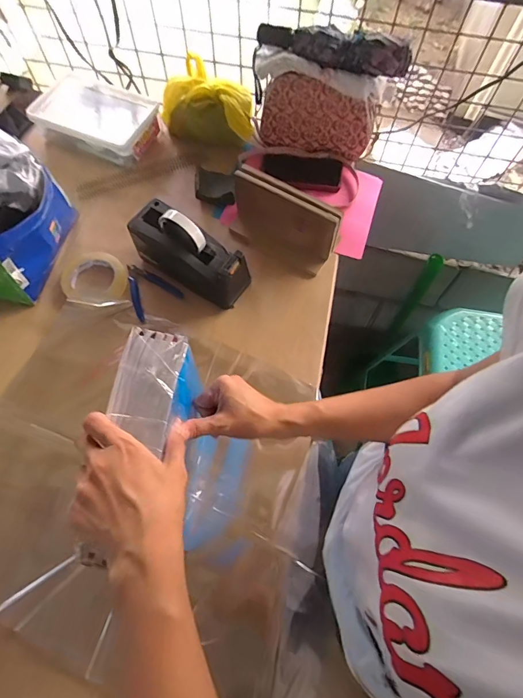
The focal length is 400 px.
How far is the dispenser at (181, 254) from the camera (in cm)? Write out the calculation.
Edge pixels: (133, 217), (245, 290)
Real size ≈ 22.0 cm
Apparent size = √((245 − 133)² + (290 − 217)²) = 134 px
Depth = focal length × real size ÷ apparent size = 400 × 22.0 ÷ 134 = 65.7 cm
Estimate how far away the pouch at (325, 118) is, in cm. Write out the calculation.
Edge pixels: (263, 107), (373, 128)
Real size ≈ 22.9 cm
Apparent size = √((373 − 263)² + (128 − 107)²) = 112 px
Depth = focal length × real size ÷ apparent size = 400 × 22.9 ÷ 112 = 81.8 cm
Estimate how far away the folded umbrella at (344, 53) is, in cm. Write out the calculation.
Edge pixels: (256, 37), (411, 61)
Real size ≈ 27.6 cm
Apparent size = √((411 − 256)² + (61 − 37)²) = 157 px
Depth = focal length × real size ÷ apparent size = 400 × 27.6 ÷ 157 = 70.3 cm
